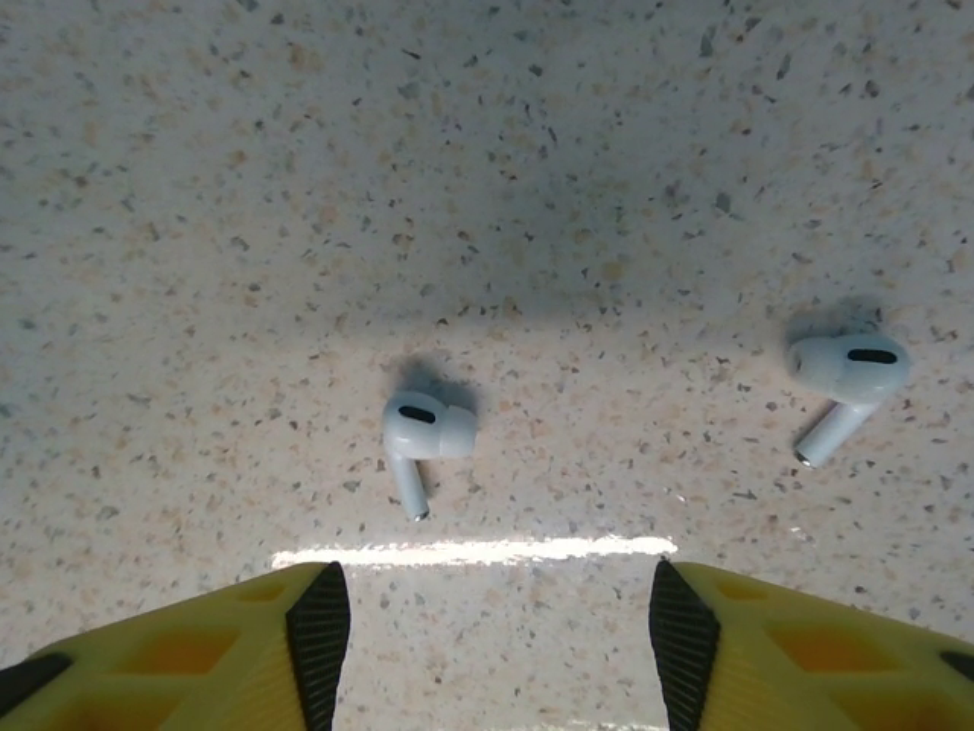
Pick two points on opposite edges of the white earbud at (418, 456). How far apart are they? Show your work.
True size ≈ 1.9 cm
Endpoints: (388, 456), (466, 456)
Size in the image = 466 - 388 = 78 px
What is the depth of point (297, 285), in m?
0.14
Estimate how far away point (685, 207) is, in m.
0.13
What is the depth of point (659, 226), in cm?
12.9
